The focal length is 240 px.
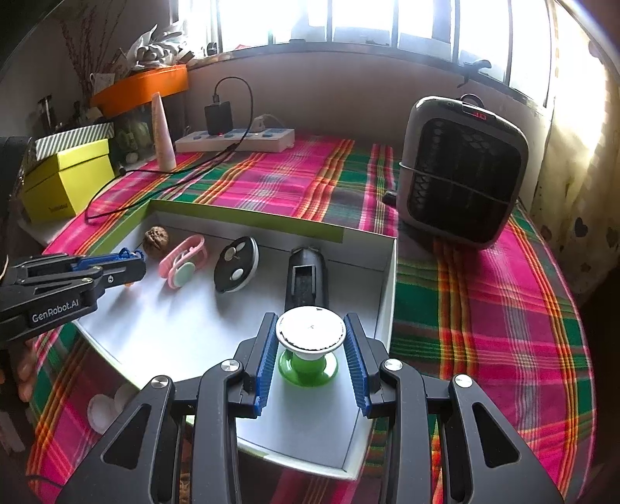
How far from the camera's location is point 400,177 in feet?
0.670

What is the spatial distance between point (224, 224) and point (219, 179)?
0.470ft

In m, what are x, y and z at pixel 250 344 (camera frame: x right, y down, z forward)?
(-0.024, 0.035, 0.094)

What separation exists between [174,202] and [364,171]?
0.838 ft

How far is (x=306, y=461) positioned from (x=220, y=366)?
0.072 metres

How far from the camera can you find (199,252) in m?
0.180

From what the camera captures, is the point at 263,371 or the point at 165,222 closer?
the point at 263,371

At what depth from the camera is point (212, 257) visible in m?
0.193

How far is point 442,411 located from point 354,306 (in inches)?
4.02

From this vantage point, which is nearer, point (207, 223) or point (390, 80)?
point (207, 223)

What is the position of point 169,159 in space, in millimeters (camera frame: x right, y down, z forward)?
(-243, -176, 341)

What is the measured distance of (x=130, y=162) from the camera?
1.399ft

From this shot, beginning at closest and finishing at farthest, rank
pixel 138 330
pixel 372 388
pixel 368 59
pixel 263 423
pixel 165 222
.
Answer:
1. pixel 372 388
2. pixel 263 423
3. pixel 138 330
4. pixel 165 222
5. pixel 368 59

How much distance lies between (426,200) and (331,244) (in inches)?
3.94

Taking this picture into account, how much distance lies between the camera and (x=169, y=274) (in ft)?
0.524

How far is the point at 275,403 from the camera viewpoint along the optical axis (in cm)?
11.4

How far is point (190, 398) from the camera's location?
6.4 centimetres

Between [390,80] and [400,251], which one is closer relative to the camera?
[400,251]

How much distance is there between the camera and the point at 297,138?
440 millimetres

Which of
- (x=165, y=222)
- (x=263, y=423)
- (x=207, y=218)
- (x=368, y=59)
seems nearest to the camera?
(x=263, y=423)

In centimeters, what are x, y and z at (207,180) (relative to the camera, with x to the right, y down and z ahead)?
(-14.4, -11.4, 30.7)

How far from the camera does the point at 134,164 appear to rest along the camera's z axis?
0.420 meters

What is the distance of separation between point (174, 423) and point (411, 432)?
7.2 centimetres
